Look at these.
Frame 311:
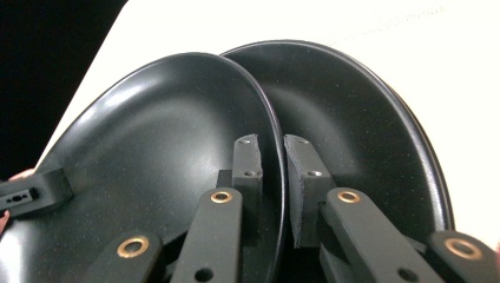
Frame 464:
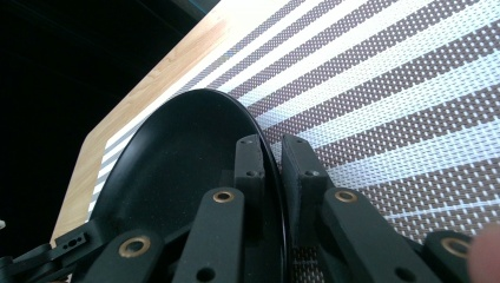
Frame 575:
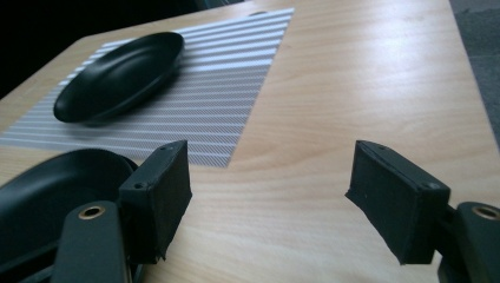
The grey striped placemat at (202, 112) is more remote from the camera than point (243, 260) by 121 mm.
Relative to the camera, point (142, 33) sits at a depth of 555 mm.
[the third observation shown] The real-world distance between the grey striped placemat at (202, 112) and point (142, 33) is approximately 379 mm.
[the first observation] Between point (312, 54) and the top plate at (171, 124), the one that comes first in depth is point (312, 54).
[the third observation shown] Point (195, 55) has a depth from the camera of 394 mm.
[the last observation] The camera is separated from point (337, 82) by 252 mm.
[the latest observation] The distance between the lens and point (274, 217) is 181 mm.
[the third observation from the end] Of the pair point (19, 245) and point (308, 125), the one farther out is point (19, 245).
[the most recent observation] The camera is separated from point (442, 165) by 167 mm.
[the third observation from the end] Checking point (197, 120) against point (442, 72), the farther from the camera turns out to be point (197, 120).
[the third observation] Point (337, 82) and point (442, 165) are 120 mm apart.
